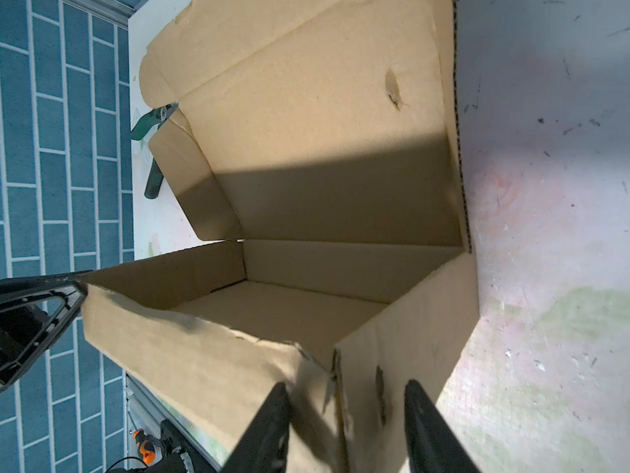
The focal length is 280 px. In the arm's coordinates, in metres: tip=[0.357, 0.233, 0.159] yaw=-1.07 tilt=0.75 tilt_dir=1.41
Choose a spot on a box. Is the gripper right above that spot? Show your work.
Box: at (305, 150)
Where the gripper would land: (342, 393)
Gap right in the picture ≈ -0.101 m
Gap up in the picture ≈ 0.108 m
Picture right, in the arm's axes = (cos(yaw), sin(yaw)) = (cos(-1.07), sin(-1.07)) = (0.480, -0.877)
Picture up, in the arm's axes = (-sin(yaw), cos(yaw)) = (0.877, 0.480)
Move = gap right × picture right + gap up × picture up = -0.101 × (0.480, -0.877) + 0.108 × (0.877, 0.480) = (0.046, 0.140) m
Goal = tip + move = (0.357, 0.233) + (0.046, 0.140) = (0.403, 0.373) m
Distance to move = √(0.046² + 0.140²) = 0.147 m
Lined up (within 0.02 m)? 0.147 ≥ 0.02, so no
